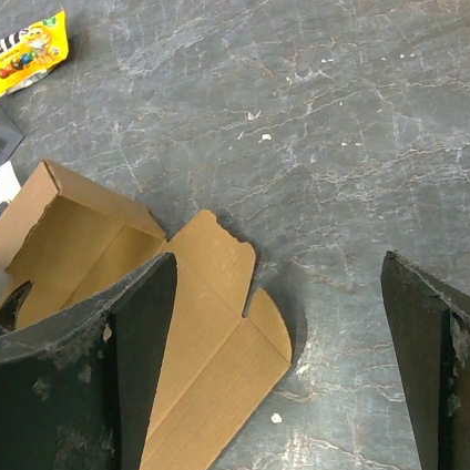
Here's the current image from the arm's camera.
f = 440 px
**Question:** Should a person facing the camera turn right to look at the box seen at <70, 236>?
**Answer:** yes

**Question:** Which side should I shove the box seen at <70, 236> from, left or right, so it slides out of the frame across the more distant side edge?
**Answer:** left

